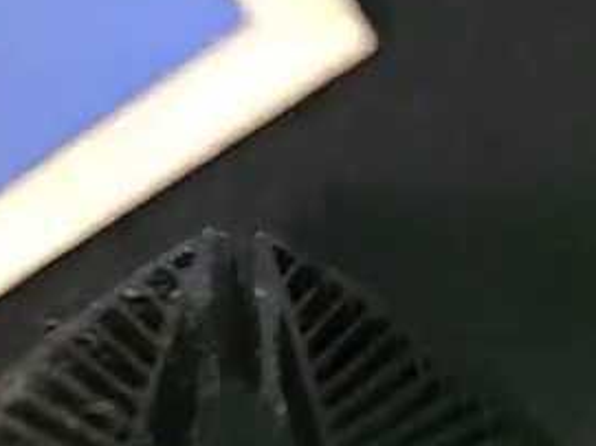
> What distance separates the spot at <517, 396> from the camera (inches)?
approx. 6.3 inches
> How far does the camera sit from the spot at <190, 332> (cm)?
approx. 11.6 centimeters
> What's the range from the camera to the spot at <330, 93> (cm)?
approx. 13.8 centimeters
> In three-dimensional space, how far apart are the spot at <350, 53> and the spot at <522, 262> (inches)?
approx. 1.7 inches
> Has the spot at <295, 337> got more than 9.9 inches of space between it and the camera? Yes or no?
no
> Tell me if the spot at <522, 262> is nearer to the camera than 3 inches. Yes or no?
no
